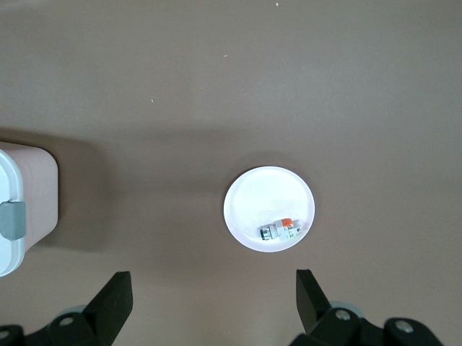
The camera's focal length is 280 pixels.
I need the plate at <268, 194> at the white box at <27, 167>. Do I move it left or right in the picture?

Left.

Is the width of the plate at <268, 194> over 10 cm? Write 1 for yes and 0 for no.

1

